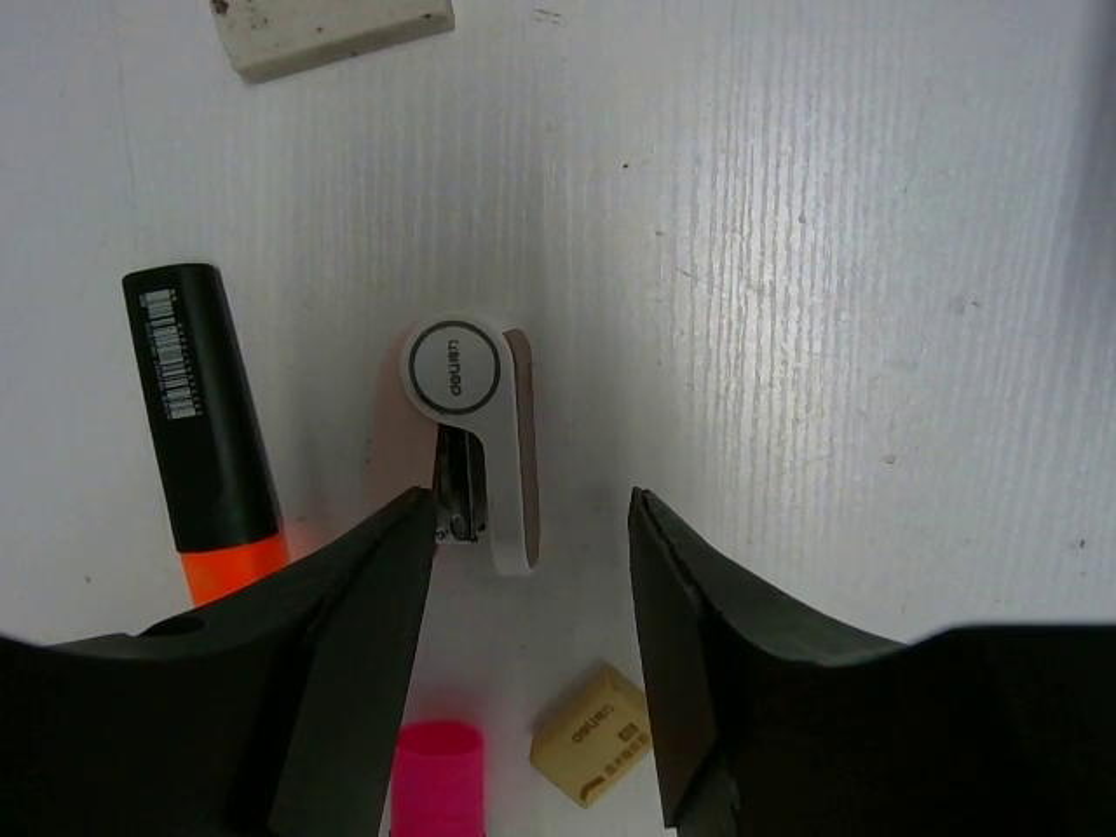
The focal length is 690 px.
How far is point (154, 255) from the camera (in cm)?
18.0
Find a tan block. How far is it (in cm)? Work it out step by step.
Location: (593, 736)
Endpoints: (564, 705), (629, 770)
Apparent span = √((629 - 564)² + (770 - 705)²) = 92 px
Real span ≈ 2.4 cm
Distance = focal length × real span / apparent span = 690 × 2.4 / 92 = 18.0 cm
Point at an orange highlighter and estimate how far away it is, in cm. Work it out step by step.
Location: (201, 428)
Endpoints: (153, 442), (255, 418)
Apparent span = √((255 - 153)² + (442 - 418)²) = 105 px
Real span ≈ 2.6 cm
Distance = focal length × real span / apparent span = 690 × 2.6 / 105 = 17.1 cm
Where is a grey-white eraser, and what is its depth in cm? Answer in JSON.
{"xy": [333, 32], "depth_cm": 15.7}
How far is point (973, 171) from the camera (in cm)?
16.1
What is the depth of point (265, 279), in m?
0.179
